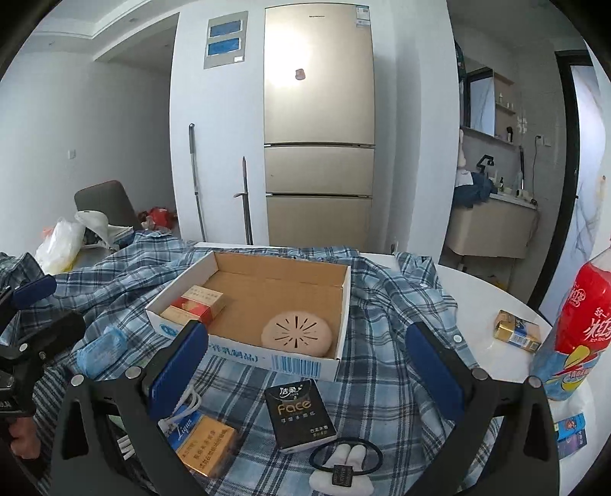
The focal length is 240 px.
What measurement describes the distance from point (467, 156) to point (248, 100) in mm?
1638

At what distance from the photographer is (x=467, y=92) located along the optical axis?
4.842ft

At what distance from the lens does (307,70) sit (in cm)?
84.3

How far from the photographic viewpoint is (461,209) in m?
1.134

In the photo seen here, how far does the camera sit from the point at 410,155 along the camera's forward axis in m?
1.158

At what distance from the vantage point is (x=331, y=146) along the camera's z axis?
100.4cm

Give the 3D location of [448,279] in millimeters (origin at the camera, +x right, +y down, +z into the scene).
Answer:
(282, 47, 396)

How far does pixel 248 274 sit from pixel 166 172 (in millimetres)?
3491

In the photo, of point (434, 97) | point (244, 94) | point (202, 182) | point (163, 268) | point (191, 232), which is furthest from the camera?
point (191, 232)

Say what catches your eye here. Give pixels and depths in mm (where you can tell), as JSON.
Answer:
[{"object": "red cola bottle", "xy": [577, 332]}, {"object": "black tissue pack", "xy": [300, 416], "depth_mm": 160}, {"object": "red cigarette pack", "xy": [195, 305], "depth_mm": 283}, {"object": "blue plaid shirt", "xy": [397, 298], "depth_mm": 279}, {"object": "yellow pack", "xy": [204, 443], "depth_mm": 130}, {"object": "black hair tie", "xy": [346, 460]}]

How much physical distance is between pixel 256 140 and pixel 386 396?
5.387ft

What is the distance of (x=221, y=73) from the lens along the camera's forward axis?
4.110 feet

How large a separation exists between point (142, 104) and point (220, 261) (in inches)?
134.10

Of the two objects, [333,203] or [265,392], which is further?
[333,203]

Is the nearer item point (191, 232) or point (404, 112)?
point (404, 112)

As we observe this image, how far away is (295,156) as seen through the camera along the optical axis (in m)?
1.040

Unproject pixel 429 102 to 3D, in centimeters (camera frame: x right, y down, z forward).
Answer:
(64.9, -79.2, 89.6)

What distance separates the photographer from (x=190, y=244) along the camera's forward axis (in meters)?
0.518
